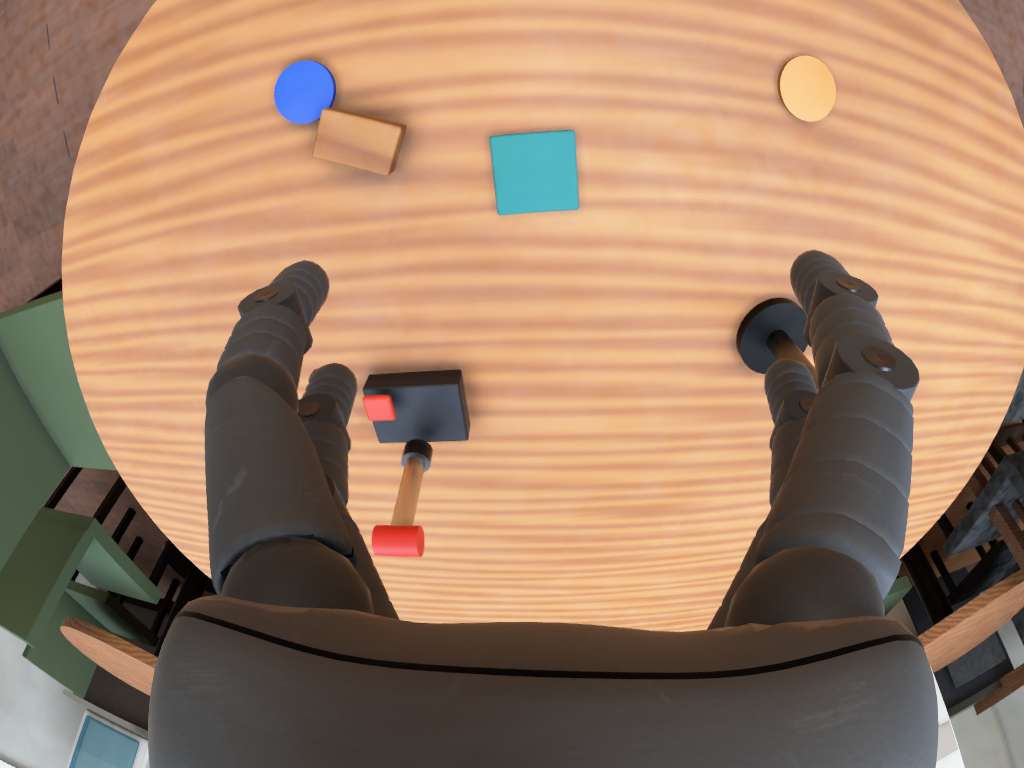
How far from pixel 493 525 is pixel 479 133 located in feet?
1.269

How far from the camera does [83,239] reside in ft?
0.994

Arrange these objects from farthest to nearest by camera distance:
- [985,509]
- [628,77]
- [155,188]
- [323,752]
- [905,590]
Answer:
[905,590]
[985,509]
[155,188]
[628,77]
[323,752]

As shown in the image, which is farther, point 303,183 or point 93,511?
point 93,511

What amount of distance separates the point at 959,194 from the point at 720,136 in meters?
0.254

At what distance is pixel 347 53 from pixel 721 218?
0.912 feet

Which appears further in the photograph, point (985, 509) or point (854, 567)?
point (985, 509)

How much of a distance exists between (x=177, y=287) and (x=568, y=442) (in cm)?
37.8

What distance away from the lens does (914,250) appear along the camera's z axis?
302 millimetres

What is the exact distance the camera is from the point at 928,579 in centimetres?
146.0

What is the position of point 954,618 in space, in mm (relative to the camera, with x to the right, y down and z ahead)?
(1556, 825, 1015)

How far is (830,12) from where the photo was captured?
20.5cm

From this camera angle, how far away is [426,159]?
0.942 ft

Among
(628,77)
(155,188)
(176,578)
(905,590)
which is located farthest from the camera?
(176,578)

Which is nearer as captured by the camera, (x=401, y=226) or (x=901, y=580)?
(x=401, y=226)

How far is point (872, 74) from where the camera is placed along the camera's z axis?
0.738 feet

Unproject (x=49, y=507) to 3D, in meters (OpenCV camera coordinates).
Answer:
(-1.895, 0.506, 1.255)

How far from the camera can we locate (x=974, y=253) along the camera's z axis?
0.293 metres

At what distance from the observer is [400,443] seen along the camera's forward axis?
43.4 centimetres

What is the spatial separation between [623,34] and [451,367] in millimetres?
277

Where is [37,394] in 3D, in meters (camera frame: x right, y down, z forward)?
(-1.213, 0.027, 0.791)

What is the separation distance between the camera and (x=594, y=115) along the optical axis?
26.8cm

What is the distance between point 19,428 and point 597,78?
4.798 feet
